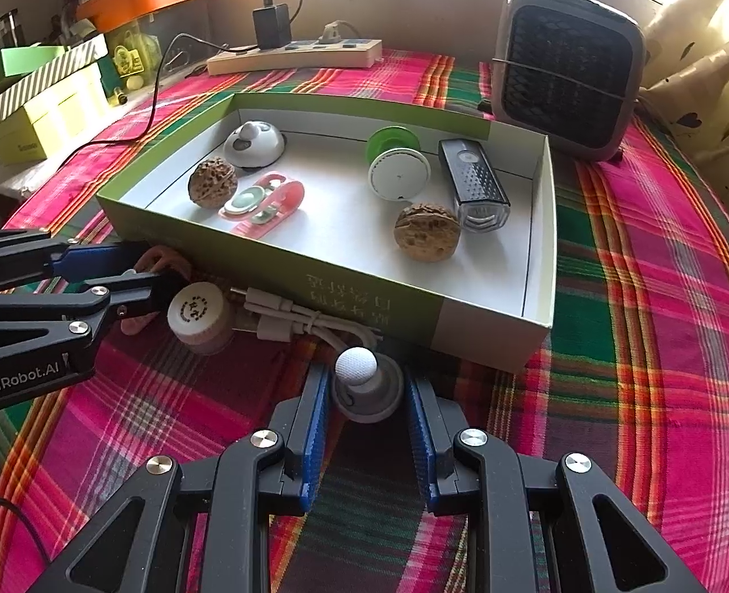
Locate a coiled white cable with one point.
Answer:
[298,323]

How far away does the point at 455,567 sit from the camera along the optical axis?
0.282ft

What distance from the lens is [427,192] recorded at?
0.634 ft

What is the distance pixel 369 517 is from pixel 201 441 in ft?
0.220

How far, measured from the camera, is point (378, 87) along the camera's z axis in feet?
1.021

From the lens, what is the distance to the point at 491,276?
6.11 inches

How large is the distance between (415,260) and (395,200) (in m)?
0.045

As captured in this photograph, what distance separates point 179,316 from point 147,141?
0.259 metres

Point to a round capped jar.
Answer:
(199, 314)

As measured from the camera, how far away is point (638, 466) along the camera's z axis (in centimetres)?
9.7

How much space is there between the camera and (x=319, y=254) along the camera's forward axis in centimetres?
16.6

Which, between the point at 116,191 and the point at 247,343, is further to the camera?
the point at 116,191

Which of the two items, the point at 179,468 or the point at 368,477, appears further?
the point at 368,477

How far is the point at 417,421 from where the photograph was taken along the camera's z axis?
89 mm

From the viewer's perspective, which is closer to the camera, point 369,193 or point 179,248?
point 179,248

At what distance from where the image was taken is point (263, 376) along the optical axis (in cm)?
13.1

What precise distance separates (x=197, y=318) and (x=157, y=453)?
2.27 inches

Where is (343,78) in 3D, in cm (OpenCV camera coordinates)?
(-2.4, -24.3, 33.5)

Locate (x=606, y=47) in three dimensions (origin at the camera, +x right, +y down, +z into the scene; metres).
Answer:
(0.167, -0.168, 0.149)
